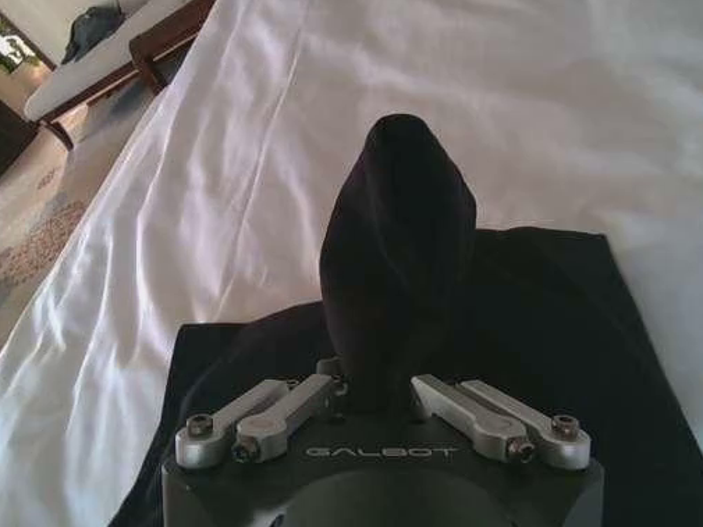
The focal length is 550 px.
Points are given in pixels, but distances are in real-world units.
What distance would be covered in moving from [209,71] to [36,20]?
12.473 feet

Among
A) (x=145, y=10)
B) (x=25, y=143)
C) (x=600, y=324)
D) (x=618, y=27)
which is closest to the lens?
(x=600, y=324)

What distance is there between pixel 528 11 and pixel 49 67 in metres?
4.528

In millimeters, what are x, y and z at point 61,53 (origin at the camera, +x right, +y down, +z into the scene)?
(-2155, -1568, 3923)

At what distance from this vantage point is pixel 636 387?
0.800ft

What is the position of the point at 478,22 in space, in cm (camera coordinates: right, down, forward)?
(11.7, -22.2, 49.6)

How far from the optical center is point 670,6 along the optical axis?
0.389 m

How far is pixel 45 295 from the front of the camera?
64.1 cm

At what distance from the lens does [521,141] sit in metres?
0.390

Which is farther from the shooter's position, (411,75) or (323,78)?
(323,78)

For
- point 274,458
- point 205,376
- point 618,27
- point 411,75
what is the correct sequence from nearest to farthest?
point 274,458, point 205,376, point 618,27, point 411,75

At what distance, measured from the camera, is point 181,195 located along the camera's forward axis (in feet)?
2.000

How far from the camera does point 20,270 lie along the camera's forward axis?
8.865 ft

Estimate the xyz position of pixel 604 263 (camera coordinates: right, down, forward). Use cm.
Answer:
(13.5, 0.0, 29.3)

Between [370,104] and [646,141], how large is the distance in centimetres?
25.3

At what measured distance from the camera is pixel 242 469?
12.1 cm

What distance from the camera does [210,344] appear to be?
39.7 cm

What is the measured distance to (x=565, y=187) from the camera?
1.138 ft

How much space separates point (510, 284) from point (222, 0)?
108.6 cm

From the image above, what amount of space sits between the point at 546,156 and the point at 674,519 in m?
0.234

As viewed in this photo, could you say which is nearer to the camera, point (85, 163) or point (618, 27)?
point (618, 27)

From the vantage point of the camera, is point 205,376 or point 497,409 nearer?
point 497,409

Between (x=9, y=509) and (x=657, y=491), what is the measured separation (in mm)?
436
